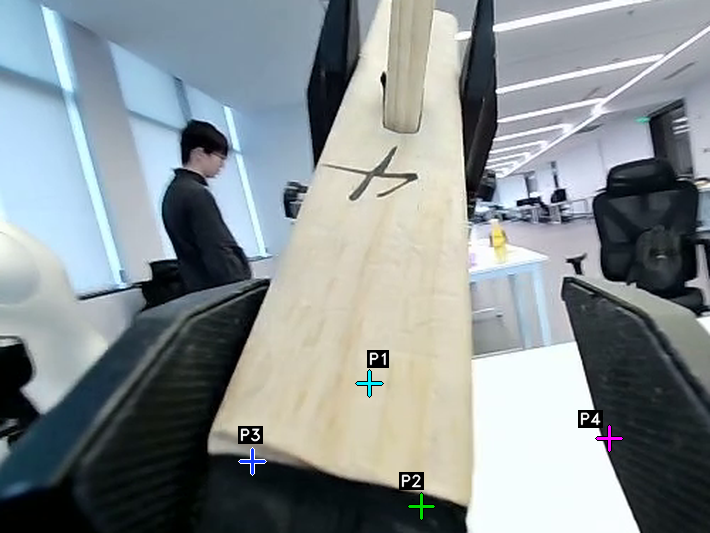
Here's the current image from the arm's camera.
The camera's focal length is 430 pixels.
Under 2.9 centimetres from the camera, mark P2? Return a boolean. False
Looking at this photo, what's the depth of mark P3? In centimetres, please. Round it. 6 centimetres.
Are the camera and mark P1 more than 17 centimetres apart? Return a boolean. False
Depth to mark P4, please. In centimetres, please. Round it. 8 centimetres.
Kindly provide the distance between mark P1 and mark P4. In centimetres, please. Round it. 5 centimetres.
